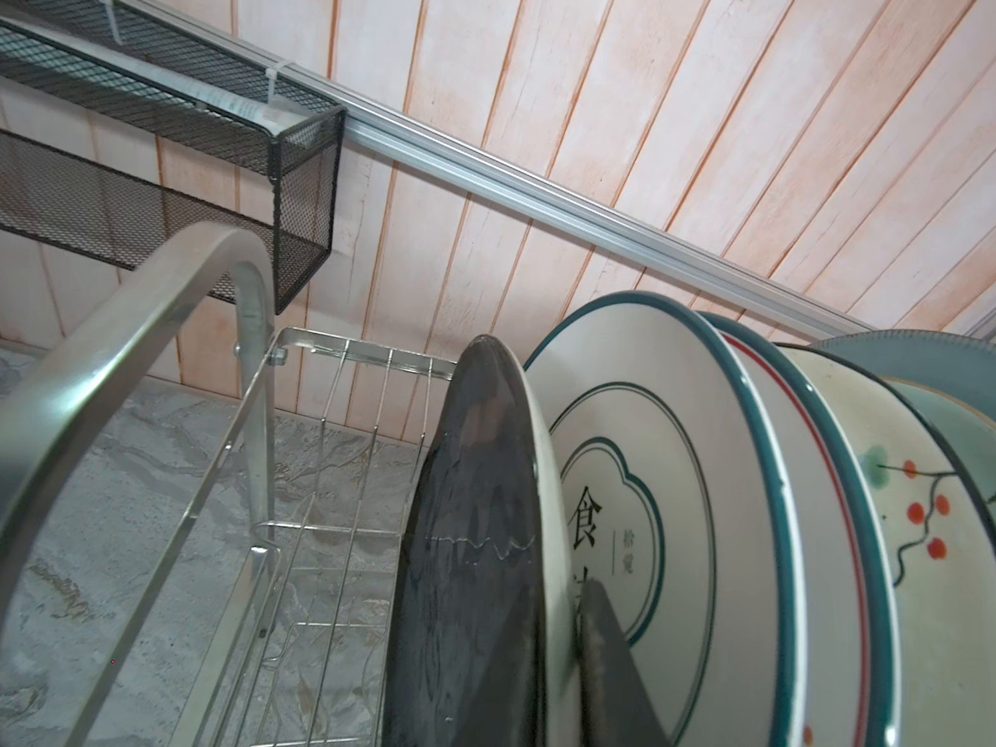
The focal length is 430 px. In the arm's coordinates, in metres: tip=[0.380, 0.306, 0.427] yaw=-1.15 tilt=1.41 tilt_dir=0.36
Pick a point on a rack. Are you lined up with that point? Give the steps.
Rack: pixel (101, 354)
Where the gripper would land, going straight down: (552, 607)
Error right in the image ≈ -0.111 m
Error up in the image ≈ 0.038 m
Image right, in the arm's axes = (cos(yaw), sin(yaw)) = (cos(-1.15), sin(-1.15)) = (0.408, -0.913)
Image up, in the arm's axes = (-sin(yaw), cos(yaw)) = (0.913, 0.408)
Move = error right × image right + error up × image up = -0.111 × (0.408, -0.913) + 0.038 × (0.913, 0.408) = (-0.011, 0.117) m
Target = tip + move = (0.380, 0.306) + (-0.011, 0.117) = (0.369, 0.423) m
Length of the move = √((-0.011)² + 0.117²) = 0.118 m
Lined up (within 0.02 m)? 0.118 ≥ 0.02, so no
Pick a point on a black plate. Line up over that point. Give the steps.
Black plate: pixel (472, 550)
Where the gripper would land, going straight down: (552, 607)
Error right in the image ≈ -0.013 m
Error up in the image ≈ 0.034 m
Image right, in the arm's axes = (cos(yaw), sin(yaw)) = (cos(-1.15), sin(-1.15)) = (0.408, -0.913)
Image up, in the arm's axes = (-sin(yaw), cos(yaw)) = (0.913, 0.408)
Move = error right × image right + error up × image up = -0.013 × (0.408, -0.913) + 0.034 × (0.913, 0.408) = (0.026, 0.026) m
Target = tip + move = (0.380, 0.306) + (0.026, 0.026) = (0.406, 0.332) m
Length of the move = √(0.026² + 0.026²) = 0.037 m
Lined up before the move (within 0.02 m)? 0.037 ≥ 0.02, so no
